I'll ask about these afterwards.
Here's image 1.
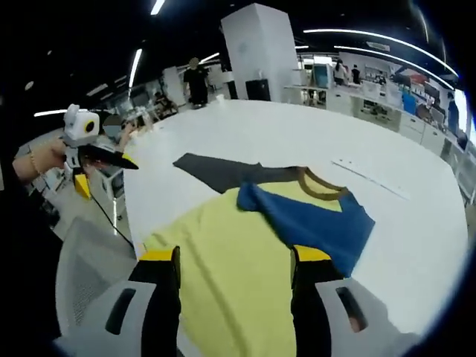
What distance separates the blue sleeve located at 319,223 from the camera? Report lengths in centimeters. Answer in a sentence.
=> The blue sleeve located at 319,223 sits 26.8 cm from the camera.
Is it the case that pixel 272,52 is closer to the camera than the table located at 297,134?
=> no
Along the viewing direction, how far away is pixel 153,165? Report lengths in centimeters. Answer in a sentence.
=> The distance between the lens and pixel 153,165 is 62.2 cm.
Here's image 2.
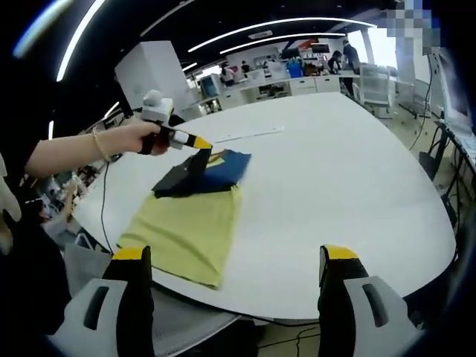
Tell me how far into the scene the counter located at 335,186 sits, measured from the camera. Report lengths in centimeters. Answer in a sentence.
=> Judging by eye, the counter located at 335,186 is 28.5 cm from the camera.
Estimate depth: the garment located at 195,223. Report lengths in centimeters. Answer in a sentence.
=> The estimated depth of the garment located at 195,223 from the camera is 33.6 cm.
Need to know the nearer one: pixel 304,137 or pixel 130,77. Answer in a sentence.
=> Comparing pixel 304,137 and pixel 130,77, the smaller distance from the camera belongs to pixel 304,137.
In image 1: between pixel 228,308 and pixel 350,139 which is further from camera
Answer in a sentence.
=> Ranking pixel 228,308 and pixel 350,139 by depth, the farther comes out as pixel 350,139.
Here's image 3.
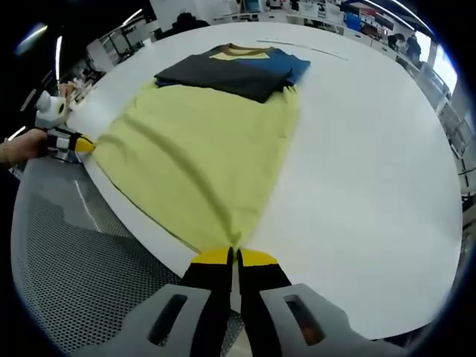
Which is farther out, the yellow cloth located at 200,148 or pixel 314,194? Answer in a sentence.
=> Out of the yellow cloth located at 200,148 and pixel 314,194, the one further from the camera is the yellow cloth located at 200,148.
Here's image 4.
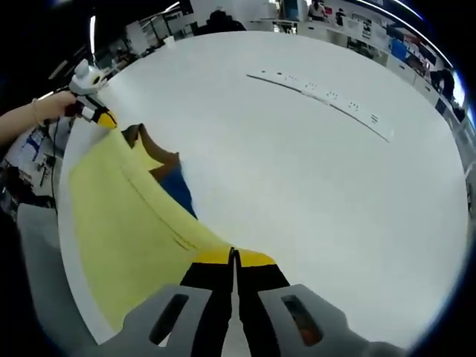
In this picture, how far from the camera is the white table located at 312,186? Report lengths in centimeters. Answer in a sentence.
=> The distance from the camera to the white table located at 312,186 comes out to 14.1 cm.
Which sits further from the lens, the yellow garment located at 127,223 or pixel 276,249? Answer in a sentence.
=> Of pixel 276,249 and the yellow garment located at 127,223, the one sitting further away is the yellow garment located at 127,223.
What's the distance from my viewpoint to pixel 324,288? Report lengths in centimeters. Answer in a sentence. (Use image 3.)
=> Along the camera's viewing axis, pixel 324,288 is 9.0 cm out.
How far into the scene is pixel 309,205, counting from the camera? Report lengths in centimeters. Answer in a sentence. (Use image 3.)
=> The z-distance from the camera to pixel 309,205 is 12.6 cm.
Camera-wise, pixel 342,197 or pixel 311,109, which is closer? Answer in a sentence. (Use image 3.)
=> In the comparison between pixel 342,197 and pixel 311,109, the closer to the camera is pixel 342,197.
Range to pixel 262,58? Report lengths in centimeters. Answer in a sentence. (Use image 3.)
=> The range from the camera to pixel 262,58 is 26.1 cm.
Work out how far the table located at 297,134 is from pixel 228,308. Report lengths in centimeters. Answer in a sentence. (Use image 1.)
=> Measured in 3D, the distance from the table located at 297,134 to pixel 228,308 is 63.2 cm.
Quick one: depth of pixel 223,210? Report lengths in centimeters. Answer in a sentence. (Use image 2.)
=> The distance from the camera to pixel 223,210 is 34.3 cm.
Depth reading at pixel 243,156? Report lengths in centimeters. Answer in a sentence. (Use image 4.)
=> The distance from the camera to pixel 243,156 is 17.3 cm.
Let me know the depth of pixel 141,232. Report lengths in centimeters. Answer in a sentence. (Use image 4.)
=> Pixel 141,232 has a depth from the camera of 14.3 cm.
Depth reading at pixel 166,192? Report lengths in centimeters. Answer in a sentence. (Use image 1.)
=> Pixel 166,192 appears at a camera distance of 44.5 cm.
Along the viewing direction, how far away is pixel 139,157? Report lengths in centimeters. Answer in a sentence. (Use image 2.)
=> The camera is separated from pixel 139,157 by 101.7 cm.
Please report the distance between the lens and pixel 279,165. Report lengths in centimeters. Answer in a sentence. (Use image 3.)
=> The z-distance from the camera to pixel 279,165 is 14.6 cm.
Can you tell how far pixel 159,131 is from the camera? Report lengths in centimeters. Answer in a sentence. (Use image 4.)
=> Pixel 159,131 lies at roughly 22.9 cm from the camera.
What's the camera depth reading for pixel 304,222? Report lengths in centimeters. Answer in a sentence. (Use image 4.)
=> The depth at pixel 304,222 is 12.7 cm.
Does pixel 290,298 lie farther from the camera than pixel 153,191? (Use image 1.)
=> no
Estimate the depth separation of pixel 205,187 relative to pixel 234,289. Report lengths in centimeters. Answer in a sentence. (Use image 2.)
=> Behind pixel 234,289, at a greater camera distance, sits pixel 205,187, by 22.5 cm.
